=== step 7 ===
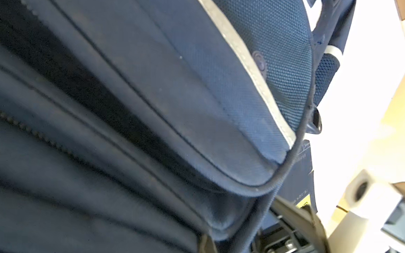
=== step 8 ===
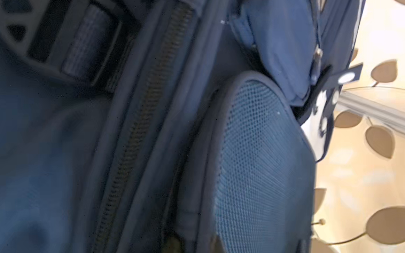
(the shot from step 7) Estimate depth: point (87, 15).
Around 59 millimeters.
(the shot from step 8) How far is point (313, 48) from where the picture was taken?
About 161 millimeters from the camera.
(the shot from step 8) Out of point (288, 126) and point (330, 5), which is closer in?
It's point (288, 126).
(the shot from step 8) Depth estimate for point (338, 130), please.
Point (338, 130) sits about 768 millimeters away.
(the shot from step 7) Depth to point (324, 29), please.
I'd estimate 256 millimeters.
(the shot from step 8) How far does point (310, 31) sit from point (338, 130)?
Around 725 millimeters, point to point.
